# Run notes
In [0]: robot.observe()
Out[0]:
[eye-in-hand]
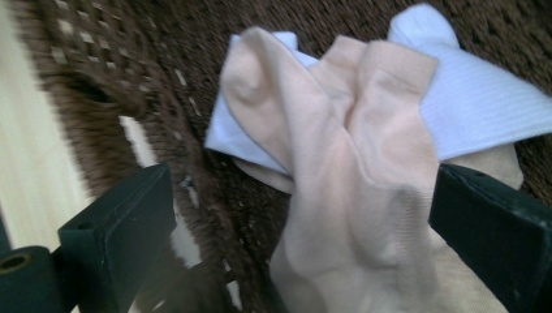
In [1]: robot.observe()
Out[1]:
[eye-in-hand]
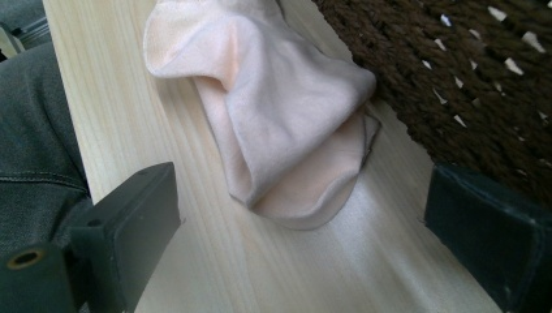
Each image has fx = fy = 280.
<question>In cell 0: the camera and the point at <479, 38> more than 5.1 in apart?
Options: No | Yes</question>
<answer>Yes</answer>
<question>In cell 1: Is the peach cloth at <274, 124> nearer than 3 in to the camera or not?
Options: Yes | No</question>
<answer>No</answer>
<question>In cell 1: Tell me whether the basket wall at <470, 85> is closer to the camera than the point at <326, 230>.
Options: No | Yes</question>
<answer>Yes</answer>
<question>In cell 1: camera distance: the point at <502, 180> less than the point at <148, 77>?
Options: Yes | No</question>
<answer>Yes</answer>
